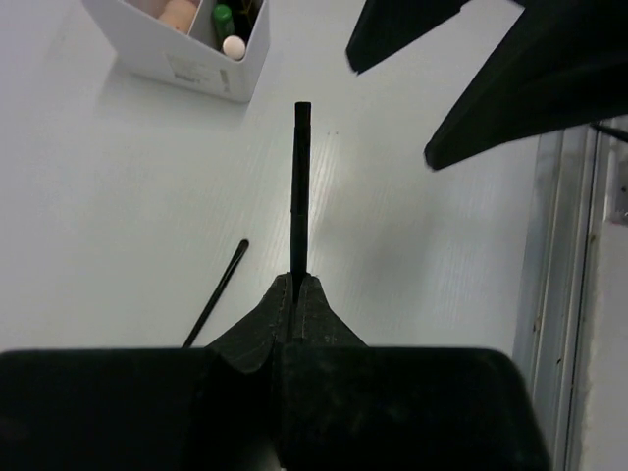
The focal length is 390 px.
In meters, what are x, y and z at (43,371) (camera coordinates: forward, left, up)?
(0.033, 0.024, -0.012)

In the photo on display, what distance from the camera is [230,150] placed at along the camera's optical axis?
41.4cm

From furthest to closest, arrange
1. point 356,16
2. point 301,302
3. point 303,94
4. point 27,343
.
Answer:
point 356,16 → point 303,94 → point 27,343 → point 301,302

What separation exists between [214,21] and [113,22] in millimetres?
91

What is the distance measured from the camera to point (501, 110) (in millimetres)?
131

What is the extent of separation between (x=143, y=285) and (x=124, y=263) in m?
0.030

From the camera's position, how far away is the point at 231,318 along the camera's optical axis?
1.234ft

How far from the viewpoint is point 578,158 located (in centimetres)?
45.9

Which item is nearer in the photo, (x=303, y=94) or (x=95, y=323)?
(x=95, y=323)

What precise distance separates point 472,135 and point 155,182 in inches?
13.70

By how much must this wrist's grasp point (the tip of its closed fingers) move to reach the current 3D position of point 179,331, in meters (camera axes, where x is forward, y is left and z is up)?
(0.221, 0.127, -0.073)

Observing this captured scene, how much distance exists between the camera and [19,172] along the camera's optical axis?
39.3 cm

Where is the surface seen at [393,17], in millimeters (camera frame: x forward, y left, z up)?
(177, -35, 102)

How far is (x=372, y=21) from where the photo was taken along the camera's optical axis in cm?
17.5

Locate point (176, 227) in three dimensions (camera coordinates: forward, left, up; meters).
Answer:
(0.392, 0.145, 0.009)

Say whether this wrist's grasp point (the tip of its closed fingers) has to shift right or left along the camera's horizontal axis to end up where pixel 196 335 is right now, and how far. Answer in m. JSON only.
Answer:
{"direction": "left", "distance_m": 0.110}

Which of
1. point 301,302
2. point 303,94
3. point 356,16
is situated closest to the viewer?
point 301,302

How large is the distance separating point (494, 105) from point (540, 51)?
20 millimetres

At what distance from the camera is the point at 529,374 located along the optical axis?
386mm

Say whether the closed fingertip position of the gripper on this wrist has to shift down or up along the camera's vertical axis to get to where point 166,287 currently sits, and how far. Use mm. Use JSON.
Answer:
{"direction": "down", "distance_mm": 33}

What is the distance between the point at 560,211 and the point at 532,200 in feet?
0.139

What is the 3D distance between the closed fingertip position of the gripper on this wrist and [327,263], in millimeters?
246

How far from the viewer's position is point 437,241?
16.05 inches

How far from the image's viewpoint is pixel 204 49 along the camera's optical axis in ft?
1.134

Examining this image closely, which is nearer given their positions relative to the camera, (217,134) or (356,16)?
(217,134)

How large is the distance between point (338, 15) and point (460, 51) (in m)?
0.155

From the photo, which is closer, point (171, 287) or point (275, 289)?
point (275, 289)
